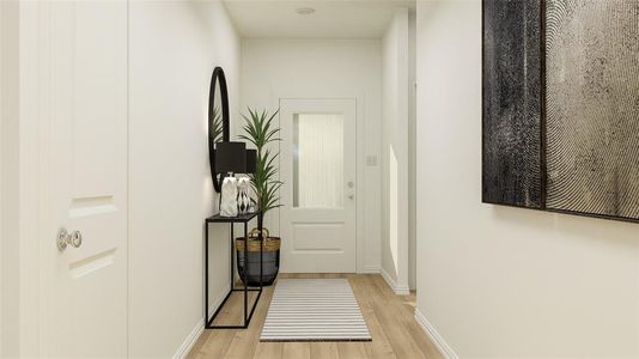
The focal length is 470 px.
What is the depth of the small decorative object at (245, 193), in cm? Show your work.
Endpoints: (244, 176), (244, 213)
Real size ~ 28.6 cm
Size in the image = 213 - 176 = 37 px
Depth = focal length * real size / size in the image = 470 * 28.6 / 37 = 363.3 cm
